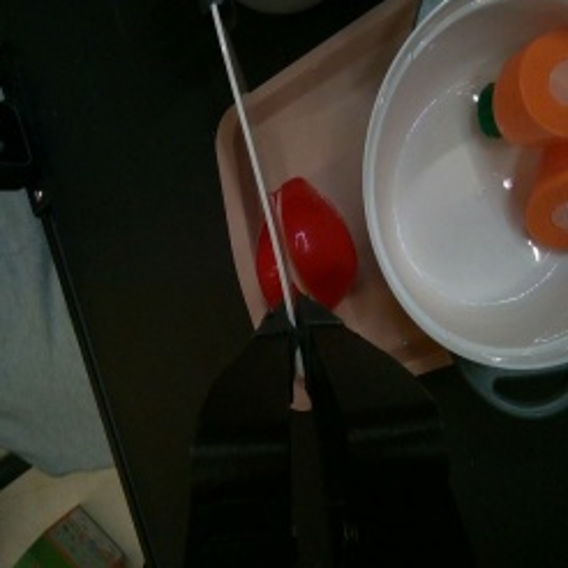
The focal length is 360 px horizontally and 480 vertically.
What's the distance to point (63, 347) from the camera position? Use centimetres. 42.3 cm
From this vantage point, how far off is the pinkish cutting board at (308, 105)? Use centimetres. 23.0 cm
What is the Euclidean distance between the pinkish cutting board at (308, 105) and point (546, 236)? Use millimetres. 145 mm
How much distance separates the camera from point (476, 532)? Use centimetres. 20.7 cm
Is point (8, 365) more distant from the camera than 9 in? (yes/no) Yes
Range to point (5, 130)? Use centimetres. 27.7 cm
